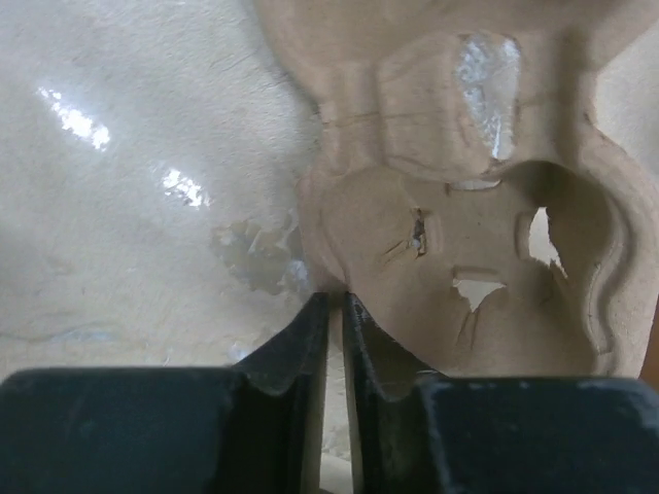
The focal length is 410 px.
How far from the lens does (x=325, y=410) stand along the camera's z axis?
206 millimetres

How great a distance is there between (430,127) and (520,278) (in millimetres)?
82

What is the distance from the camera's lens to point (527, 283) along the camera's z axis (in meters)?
0.159

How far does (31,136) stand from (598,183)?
0.569 ft

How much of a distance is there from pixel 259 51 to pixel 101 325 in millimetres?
122

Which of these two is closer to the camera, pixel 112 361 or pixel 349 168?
pixel 349 168

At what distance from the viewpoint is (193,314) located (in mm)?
169

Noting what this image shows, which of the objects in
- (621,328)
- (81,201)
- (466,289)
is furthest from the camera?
(466,289)

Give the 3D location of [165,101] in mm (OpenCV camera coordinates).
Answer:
(-58, -51, 135)

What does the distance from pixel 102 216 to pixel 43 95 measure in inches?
1.66

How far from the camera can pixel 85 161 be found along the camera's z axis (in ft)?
0.450

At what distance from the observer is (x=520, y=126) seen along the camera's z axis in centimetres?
10.8

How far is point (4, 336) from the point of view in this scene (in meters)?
0.156

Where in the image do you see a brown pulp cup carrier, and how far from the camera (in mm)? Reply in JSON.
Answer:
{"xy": [463, 238], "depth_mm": 161}

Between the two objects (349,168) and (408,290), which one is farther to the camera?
(408,290)

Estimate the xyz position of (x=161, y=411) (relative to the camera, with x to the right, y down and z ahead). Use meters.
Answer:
(-0.015, 0.013, 0.033)

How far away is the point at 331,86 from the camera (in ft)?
0.391

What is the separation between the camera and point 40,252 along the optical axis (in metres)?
0.146
